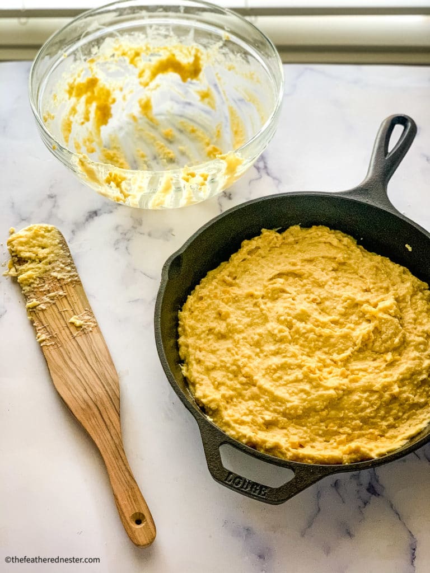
* **farther from viewpoint the surface at (350, 149) vs the skillet handle at (254, 486):** the surface at (350, 149)
* **depth reading for the spatula handle at (127, 496):** 80 cm
* **the skillet handle at (254, 486) to the surface at (350, 149) straight line:** 43 cm
* **the surface at (173, 155) depth estimate:** 102 cm
* **range to the surface at (235, 163):** 91 cm
